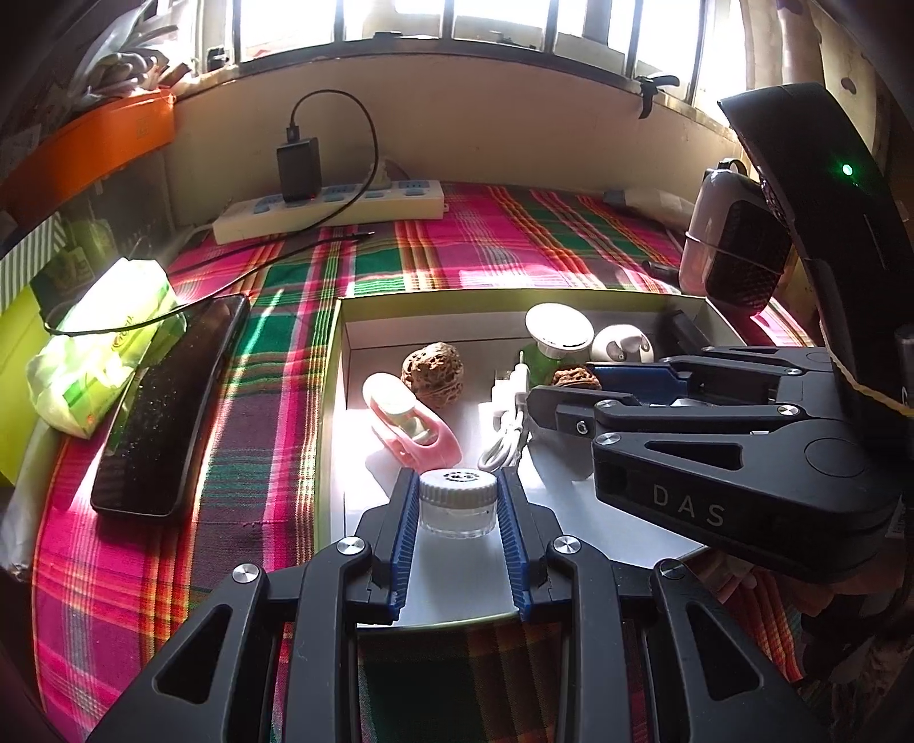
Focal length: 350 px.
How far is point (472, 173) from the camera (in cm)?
42.6
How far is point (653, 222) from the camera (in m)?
0.412
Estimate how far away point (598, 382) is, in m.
0.161
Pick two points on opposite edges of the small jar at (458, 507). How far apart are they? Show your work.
True size ≈ 2.4 cm
Endpoints: (458, 468), (458, 538)
Size in pixels = 538 - 468 = 70 px
